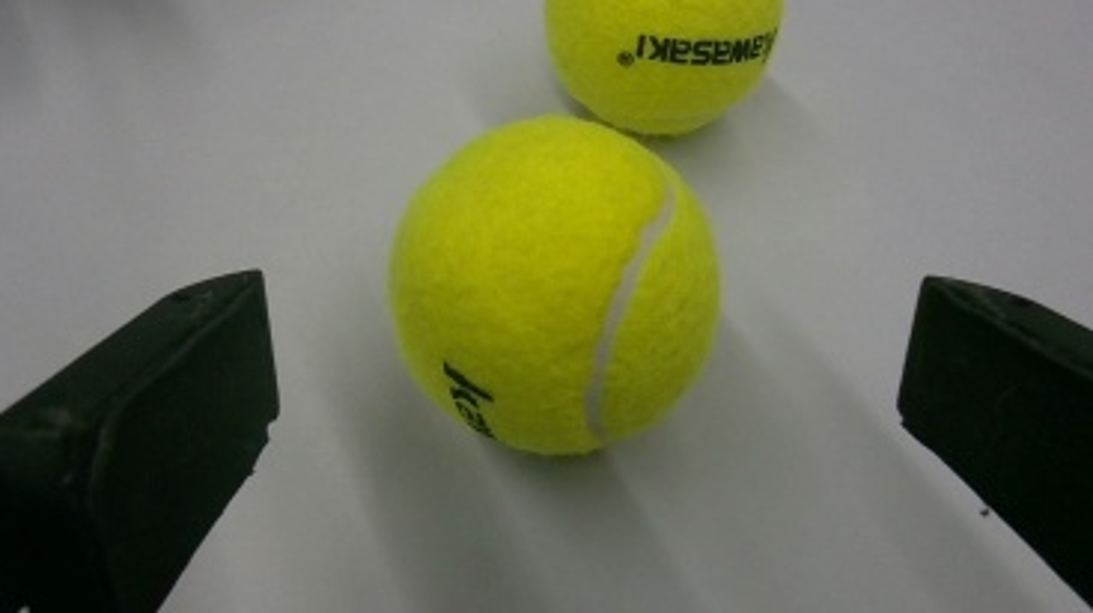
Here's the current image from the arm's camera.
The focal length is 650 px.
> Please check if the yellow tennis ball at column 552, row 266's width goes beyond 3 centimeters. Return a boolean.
True
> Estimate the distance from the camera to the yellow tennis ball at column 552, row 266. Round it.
Around 10 centimeters.
